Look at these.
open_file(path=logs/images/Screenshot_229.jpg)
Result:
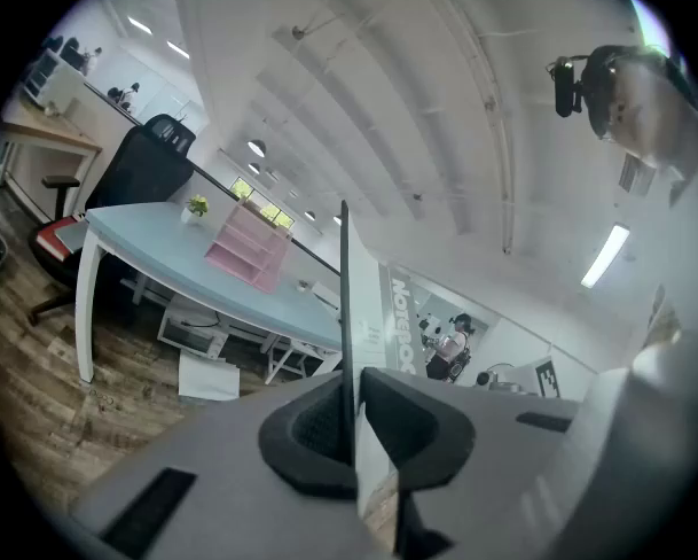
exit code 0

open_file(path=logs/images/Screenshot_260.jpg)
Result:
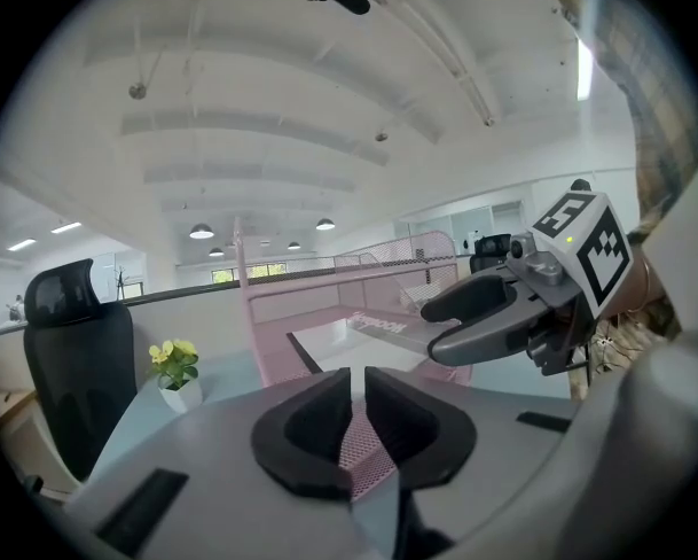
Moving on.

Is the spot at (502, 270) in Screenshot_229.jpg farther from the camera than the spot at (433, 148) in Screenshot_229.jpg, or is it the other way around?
The spot at (502, 270) in Screenshot_229.jpg is deeper.
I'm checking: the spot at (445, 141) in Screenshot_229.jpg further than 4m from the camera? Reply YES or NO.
NO
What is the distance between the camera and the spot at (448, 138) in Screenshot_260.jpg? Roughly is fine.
I'd estimate 2.6m.
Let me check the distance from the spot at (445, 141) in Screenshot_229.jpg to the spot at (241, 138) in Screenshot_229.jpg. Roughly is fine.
The distance is about 5.9m.
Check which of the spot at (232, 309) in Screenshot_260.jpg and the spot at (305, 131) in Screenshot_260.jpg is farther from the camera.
the spot at (305, 131) in Screenshot_260.jpg
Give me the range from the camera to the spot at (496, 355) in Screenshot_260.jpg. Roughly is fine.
Estimated at 0.1m.
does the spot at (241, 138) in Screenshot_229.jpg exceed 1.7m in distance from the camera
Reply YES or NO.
YES
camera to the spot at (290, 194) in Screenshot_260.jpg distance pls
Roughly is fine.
Maybe 4.4m.
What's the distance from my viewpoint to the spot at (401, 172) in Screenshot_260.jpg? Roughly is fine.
3.6m, roughly.
